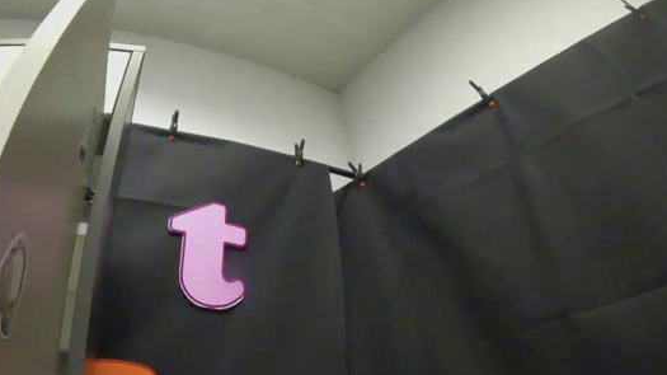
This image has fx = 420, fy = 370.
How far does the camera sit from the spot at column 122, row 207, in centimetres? 73cm.
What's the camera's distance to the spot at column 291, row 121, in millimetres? 1769mm.
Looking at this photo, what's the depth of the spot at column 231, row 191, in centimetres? 90cm.
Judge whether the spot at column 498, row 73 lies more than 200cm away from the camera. No.
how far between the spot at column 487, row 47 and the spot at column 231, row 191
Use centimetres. 118cm.
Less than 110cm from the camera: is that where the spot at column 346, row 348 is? Yes.
